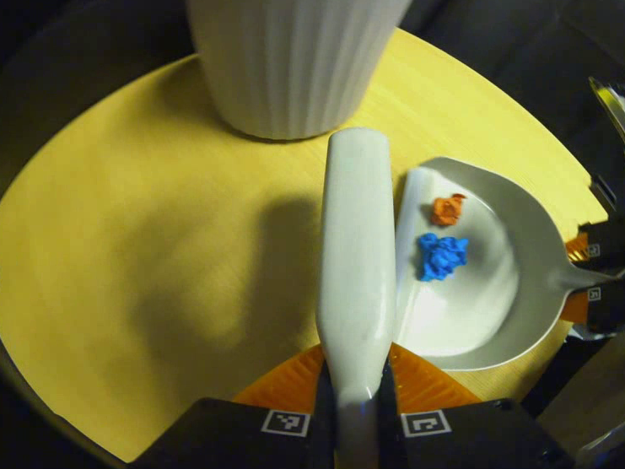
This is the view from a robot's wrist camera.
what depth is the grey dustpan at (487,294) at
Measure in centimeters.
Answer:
~23.2 centimeters
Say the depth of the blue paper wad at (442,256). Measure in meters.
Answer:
~0.221 meters
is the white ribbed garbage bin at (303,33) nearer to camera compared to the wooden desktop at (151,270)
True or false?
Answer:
true
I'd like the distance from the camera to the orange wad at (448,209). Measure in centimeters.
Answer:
~24.4 centimeters
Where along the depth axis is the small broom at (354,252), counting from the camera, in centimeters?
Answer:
~11.0 centimeters
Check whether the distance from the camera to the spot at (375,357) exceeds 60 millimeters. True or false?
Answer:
true
